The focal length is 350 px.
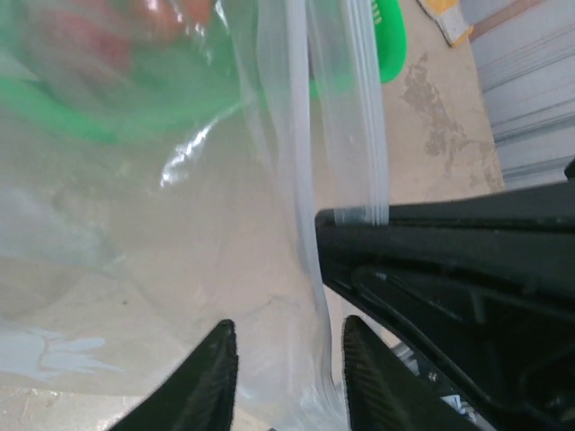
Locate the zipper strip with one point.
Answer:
(373,135)

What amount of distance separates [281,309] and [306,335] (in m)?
0.042

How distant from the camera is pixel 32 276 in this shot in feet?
0.835

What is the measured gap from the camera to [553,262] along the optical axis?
70mm

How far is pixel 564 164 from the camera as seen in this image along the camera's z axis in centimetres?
62.5

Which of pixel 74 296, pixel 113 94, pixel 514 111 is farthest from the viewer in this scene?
pixel 514 111

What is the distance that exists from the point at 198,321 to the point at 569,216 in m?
0.302

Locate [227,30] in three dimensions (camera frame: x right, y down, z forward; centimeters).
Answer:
(-5.9, -19.3, 36.9)

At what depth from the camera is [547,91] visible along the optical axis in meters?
0.622

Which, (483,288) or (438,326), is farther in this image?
(438,326)

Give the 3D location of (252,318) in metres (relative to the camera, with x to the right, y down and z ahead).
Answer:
(-0.031, 0.104, 0.346)

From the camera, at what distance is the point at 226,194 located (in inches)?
13.83

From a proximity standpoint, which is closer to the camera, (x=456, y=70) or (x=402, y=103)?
(x=402, y=103)

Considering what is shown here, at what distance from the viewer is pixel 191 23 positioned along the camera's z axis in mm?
348

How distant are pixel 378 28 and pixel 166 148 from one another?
0.260m

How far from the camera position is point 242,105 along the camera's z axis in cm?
37.0

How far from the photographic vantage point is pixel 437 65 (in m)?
0.580

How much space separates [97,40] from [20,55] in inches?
2.36
